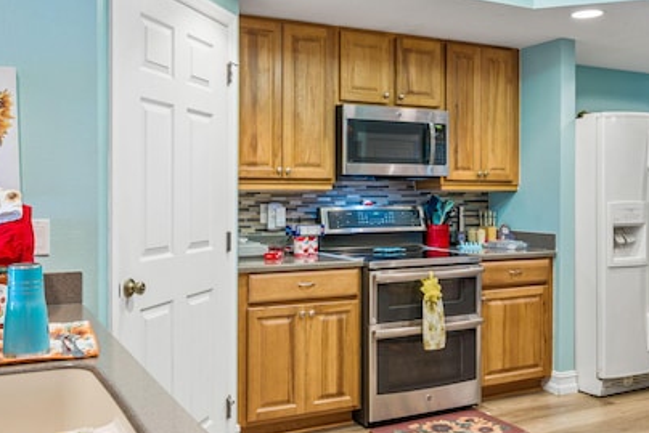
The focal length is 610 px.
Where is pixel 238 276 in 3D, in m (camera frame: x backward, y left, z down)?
(-2.99, 0.42, 0.29)

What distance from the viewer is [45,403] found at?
1.30m

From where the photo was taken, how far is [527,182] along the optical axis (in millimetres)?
4093

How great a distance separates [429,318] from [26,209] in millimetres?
2136

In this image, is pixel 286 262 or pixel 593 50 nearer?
pixel 286 262

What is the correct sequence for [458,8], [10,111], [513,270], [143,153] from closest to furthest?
1. [10,111]
2. [143,153]
3. [458,8]
4. [513,270]

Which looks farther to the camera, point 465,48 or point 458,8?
point 465,48

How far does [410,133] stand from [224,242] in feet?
4.69

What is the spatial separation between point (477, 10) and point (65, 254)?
7.78 ft

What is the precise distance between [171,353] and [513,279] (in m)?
2.19

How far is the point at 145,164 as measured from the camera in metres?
2.28

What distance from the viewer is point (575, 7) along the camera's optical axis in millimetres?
3109

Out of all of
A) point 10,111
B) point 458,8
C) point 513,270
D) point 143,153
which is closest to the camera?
point 10,111

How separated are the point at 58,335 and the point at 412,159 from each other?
8.42 ft

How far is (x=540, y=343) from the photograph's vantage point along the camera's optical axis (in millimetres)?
3876

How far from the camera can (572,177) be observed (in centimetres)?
386

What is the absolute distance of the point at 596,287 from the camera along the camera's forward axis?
12.5 ft

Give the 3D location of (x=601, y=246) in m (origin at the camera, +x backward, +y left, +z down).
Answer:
(-3.77, -1.68, 0.18)

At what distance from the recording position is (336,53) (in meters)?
3.48

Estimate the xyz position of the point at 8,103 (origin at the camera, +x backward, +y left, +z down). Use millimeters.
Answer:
(-1861, 979, -352)

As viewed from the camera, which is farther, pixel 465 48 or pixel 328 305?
pixel 465 48

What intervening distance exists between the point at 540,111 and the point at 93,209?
9.85ft

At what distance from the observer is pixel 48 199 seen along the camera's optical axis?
1.93 metres
